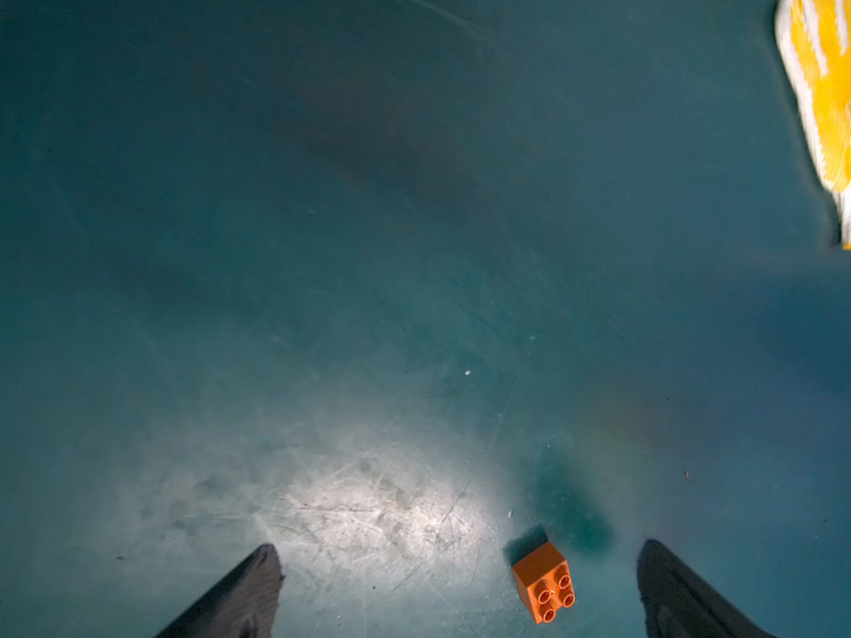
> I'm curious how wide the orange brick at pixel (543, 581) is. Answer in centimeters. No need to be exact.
4 cm.
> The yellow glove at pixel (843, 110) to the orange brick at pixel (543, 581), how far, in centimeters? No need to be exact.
39 cm.
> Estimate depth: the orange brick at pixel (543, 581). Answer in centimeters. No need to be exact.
23 cm.
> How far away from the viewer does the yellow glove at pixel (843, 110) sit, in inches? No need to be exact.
10 in.
